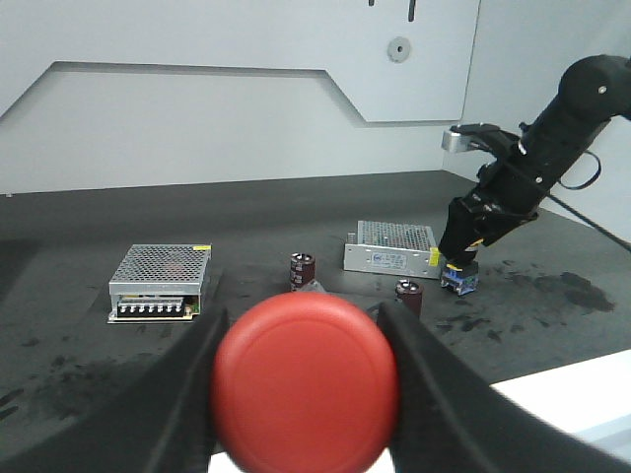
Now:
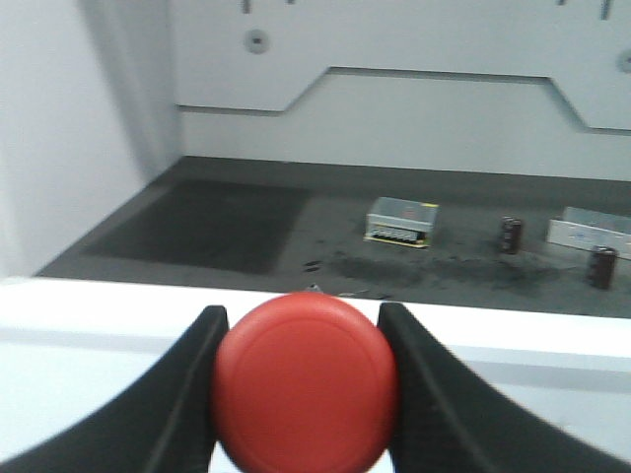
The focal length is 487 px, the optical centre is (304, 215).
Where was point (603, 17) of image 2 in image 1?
[371, 3]
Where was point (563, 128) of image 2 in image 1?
[343, 124]
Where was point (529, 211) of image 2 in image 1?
[322, 227]
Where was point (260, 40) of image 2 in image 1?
out of view
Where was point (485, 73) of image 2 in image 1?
[255, 66]
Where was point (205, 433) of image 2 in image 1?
on the gripper
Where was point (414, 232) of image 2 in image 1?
[178, 297]
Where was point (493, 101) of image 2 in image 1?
[268, 98]
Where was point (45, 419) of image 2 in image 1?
out of view
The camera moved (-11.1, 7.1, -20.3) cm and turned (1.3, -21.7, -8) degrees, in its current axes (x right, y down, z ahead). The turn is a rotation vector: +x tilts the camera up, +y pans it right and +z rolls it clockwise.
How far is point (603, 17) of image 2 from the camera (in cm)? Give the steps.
In image 1: (371, 3)
Lens distortion: small
Without the rotation = (371, 3) rotated by (-1.3, 21.7, 8) degrees = (612, 12)
Shift in x = 612 - 603 = 9 px, too small to triangulate
Depth by eye: about 108.2 cm
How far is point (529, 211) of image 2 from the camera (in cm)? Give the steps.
In image 1: (322, 227)
Lens distortion: small
Without the rotation = (322, 227) rotated by (-1.3, 21.7, 8) degrees = (515, 256)
Shift in y = 256 - 211 = 45 px
Pixels from centre = 256 - 215 = 41 px
Depth = (focal length * move down - pixels from centre * move ahead) / shift = (487 * 7.1 - 41 * (-20.3)) / 45 = (3457.7 - (-832.3)) / 45 = 4290 / 45 = 95.3 cm
